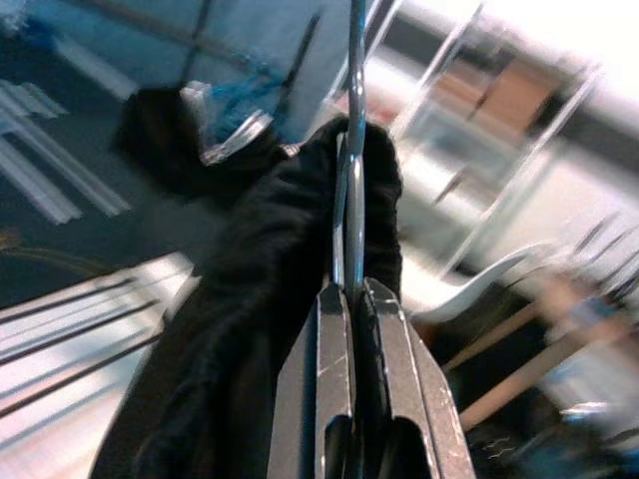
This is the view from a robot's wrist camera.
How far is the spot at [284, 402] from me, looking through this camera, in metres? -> Maybe 0.070 m.
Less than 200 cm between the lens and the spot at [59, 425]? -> yes
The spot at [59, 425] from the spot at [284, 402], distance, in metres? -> About 1.091 m, straight-line.
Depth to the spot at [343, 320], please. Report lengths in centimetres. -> Estimated at 8.2 cm.
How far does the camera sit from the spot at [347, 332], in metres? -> That's 0.081 m.
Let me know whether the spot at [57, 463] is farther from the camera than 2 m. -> no
